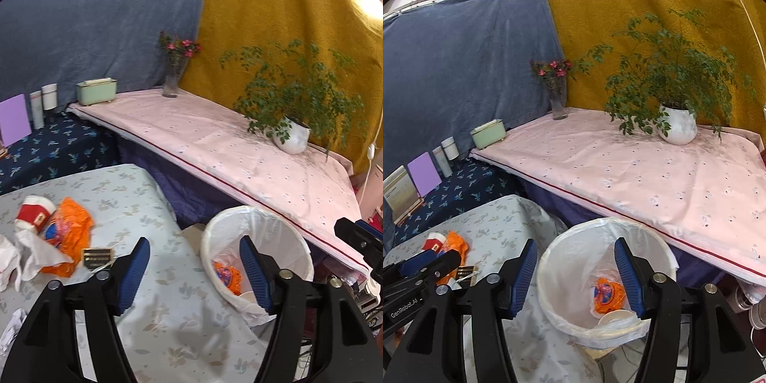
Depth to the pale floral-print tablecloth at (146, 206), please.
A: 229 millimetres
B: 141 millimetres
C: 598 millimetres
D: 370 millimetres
D

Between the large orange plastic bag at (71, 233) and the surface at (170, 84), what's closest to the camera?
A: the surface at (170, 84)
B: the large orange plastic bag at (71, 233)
B

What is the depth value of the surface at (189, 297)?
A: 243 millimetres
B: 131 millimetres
A

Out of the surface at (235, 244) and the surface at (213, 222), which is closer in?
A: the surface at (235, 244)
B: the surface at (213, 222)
B

